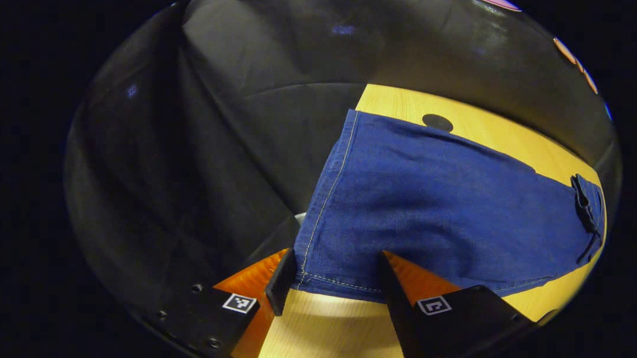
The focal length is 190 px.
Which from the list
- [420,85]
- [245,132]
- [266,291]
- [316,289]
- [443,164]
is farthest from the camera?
[245,132]

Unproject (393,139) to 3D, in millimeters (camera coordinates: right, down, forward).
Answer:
(82, -51, 193)

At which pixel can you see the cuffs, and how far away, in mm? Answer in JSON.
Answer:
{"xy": [340, 279], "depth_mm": 118}

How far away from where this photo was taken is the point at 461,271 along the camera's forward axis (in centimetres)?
10.2

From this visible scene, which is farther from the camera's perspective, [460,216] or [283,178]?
[283,178]

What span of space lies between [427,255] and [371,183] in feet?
0.289

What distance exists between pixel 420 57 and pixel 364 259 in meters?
0.340

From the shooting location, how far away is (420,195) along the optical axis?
0.150 meters

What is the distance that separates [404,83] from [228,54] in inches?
14.18

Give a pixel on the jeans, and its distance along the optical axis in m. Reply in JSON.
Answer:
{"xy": [433, 201], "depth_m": 0.145}

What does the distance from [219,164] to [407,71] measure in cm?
45.6

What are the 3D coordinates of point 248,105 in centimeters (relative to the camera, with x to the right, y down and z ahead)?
(-16.6, -19.0, 38.5)

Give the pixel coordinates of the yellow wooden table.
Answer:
(329, 341)

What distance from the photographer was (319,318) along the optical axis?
10.5 cm

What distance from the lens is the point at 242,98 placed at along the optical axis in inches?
14.47

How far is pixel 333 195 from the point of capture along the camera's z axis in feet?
0.547

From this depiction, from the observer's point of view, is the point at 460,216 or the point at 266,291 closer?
the point at 266,291

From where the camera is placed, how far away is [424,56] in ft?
0.685

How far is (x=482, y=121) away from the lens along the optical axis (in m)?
0.210

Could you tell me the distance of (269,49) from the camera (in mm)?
274
